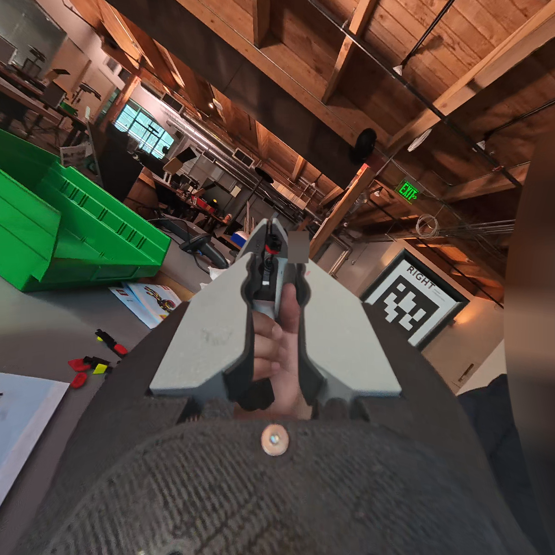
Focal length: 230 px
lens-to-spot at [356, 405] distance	0.06 m
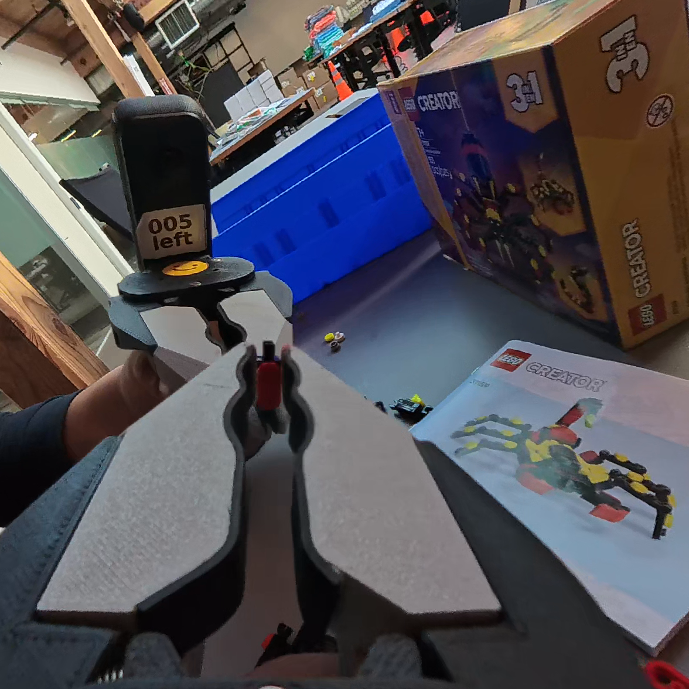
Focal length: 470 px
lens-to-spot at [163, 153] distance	0.23 m
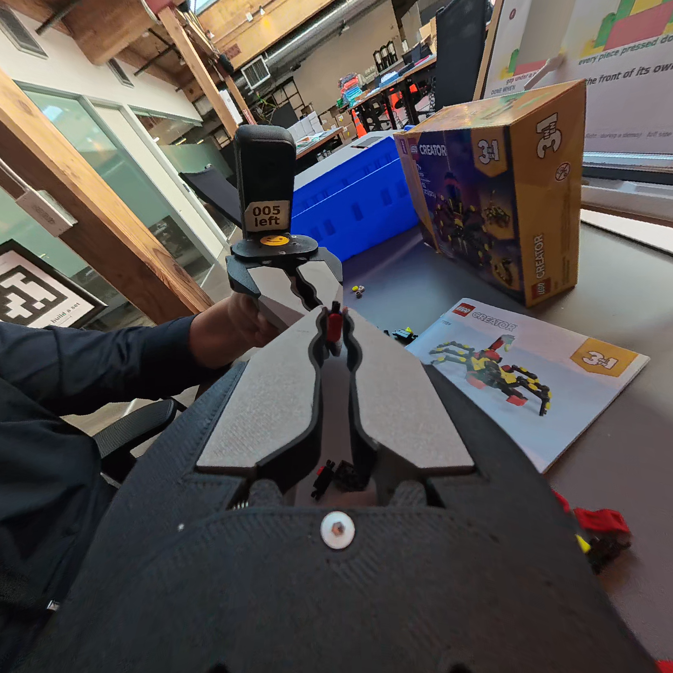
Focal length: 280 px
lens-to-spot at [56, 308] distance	0.88 m
